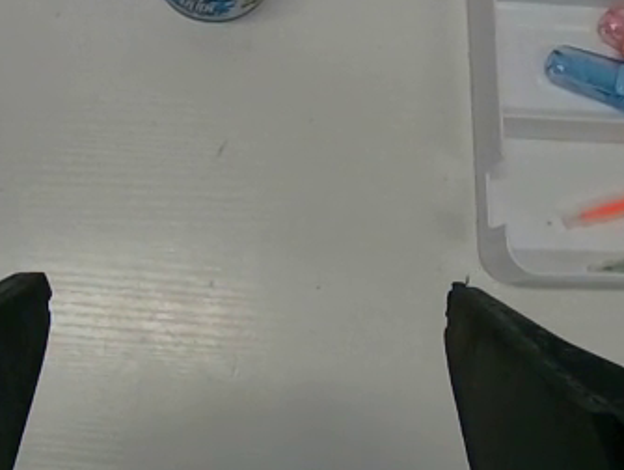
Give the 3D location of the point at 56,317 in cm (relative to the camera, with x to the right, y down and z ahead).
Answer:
(-12.5, 4.1, 35.2)

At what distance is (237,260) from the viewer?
37.0 cm

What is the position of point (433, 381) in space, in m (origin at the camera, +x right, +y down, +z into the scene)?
(0.060, 0.073, 0.372)

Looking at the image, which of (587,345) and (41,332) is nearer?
(41,332)

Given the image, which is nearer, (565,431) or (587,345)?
(565,431)

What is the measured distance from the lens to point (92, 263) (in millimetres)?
359

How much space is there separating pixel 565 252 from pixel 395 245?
90 mm

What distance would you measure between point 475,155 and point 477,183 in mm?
16

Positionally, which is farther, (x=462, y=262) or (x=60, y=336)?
(x=462, y=262)

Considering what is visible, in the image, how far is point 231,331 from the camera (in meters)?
0.363

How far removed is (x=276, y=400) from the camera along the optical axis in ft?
1.182

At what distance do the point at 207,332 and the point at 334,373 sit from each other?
0.066m

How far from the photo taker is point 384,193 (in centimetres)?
38.7

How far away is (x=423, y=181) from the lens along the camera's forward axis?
39.1cm

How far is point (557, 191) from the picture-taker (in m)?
0.397

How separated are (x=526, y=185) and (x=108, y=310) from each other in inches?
8.92

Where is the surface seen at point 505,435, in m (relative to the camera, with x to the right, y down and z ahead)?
(0.029, 0.030, 0.112)

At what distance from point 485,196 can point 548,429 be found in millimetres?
299

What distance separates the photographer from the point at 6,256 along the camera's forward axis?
354mm

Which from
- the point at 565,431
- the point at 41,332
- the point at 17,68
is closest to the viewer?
the point at 565,431

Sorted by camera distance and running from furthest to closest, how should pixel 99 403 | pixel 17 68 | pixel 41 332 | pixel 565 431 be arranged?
1. pixel 17 68
2. pixel 99 403
3. pixel 41 332
4. pixel 565 431

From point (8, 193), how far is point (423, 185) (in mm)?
214

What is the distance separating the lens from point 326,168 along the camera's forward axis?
0.385 metres
